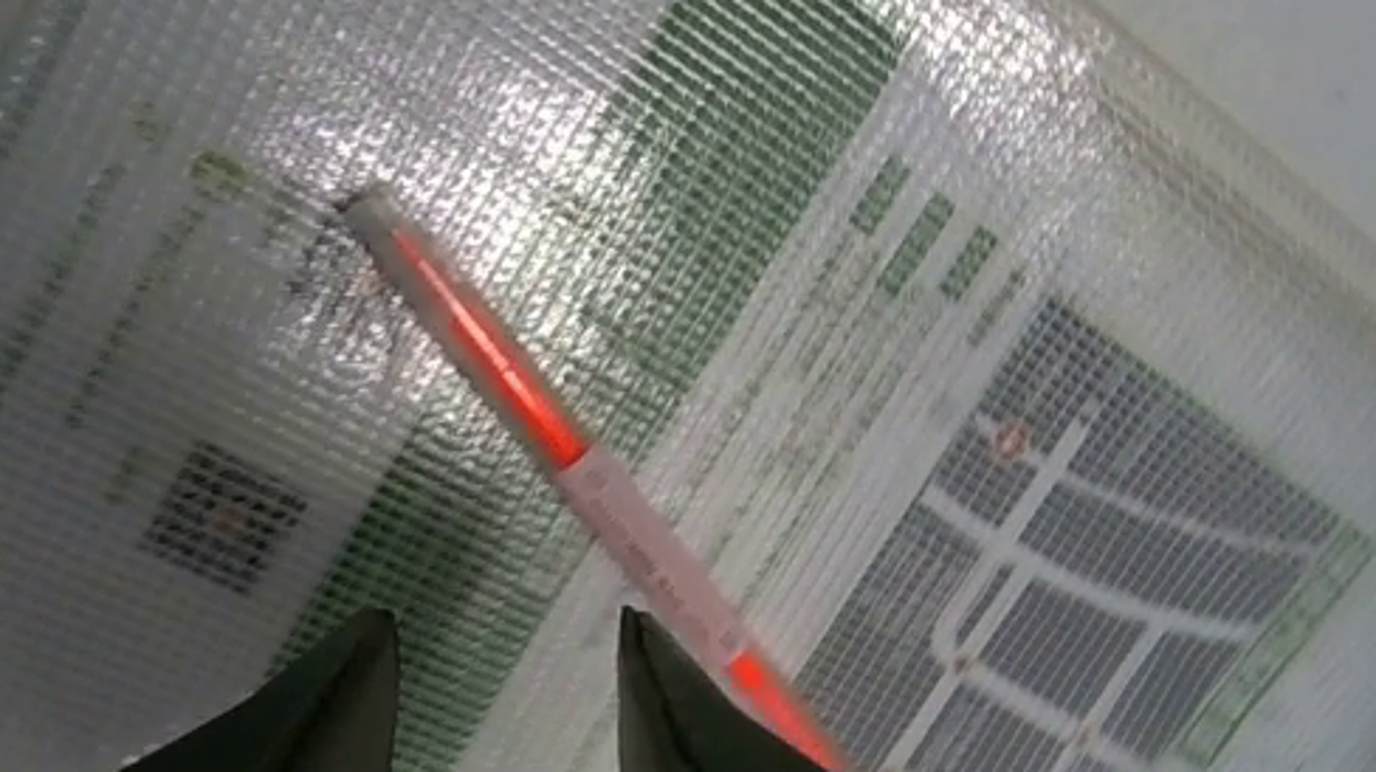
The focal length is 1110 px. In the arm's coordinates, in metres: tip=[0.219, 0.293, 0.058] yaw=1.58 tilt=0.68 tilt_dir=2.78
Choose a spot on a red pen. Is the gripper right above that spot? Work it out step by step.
Red pen: at (579, 455)
Going straight down, the gripper lands at: (445, 547)
Offset right in the picture: about 0.023 m
Offset up in the picture: about 0.016 m
Picture right, in the arm's axes = (cos(yaw), sin(yaw)) = (cos(1.58), sin(1.58)) = (-0.009, 1.000)
Picture up, in the arm's axes = (-sin(yaw), cos(yaw)) = (-1.000, -0.009)
Move = offset right * picture right + offset up * picture up = 0.023 * (-0.009, 1.000) + 0.016 * (-1.000, -0.009) = (-0.016, 0.023) m
New position = tip + move = (0.219, 0.293) + (-0.016, 0.023) = (0.203, 0.316) m
Length of the move = sqrt((-0.016)^2 + 0.023^2) = 0.028 m
Lined up (within 0.02 m)? 0.028 >= 0.02, so no
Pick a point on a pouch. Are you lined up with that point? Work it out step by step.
Pouch: at (159, 325)
Going straight down, the gripper lands at: (445, 547)
Offset right in the picture: about -0.043 m
Offset up in the picture: about 0.038 m
Picture right, in the arm's axes = (cos(yaw), sin(yaw)) = (cos(1.58), sin(1.58)) = (-0.009, 1.000)
Picture up, in the arm's axes = (-sin(yaw), cos(yaw)) = (-1.000, -0.009)
Move = offset right * picture right + offset up * picture up = -0.043 * (-0.009, 1.000) + 0.038 * (-1.000, -0.009) = (-0.038, -0.043) m
New position = tip + move = (0.219, 0.293) + (-0.038, -0.043) = (0.181, 0.250) m
Length of the move = sqrt((-0.038)^2 + (-0.043)^2) = 0.057 m
Lined up (within 0.02 m)? 0.057 >= 0.02, so no
